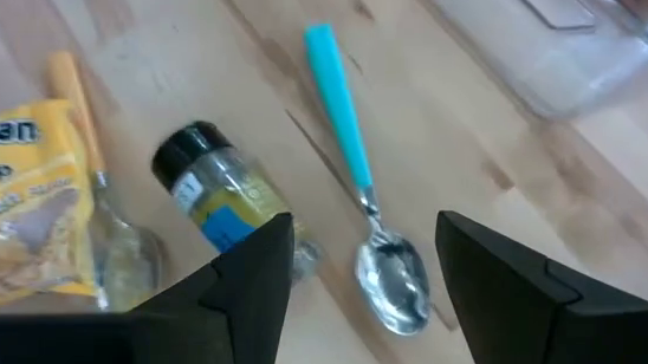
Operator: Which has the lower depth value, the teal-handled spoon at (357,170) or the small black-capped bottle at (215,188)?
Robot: small black-capped bottle
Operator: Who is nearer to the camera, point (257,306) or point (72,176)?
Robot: point (257,306)
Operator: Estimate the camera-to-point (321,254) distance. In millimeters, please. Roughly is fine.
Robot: 235
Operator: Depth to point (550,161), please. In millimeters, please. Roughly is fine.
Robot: 236
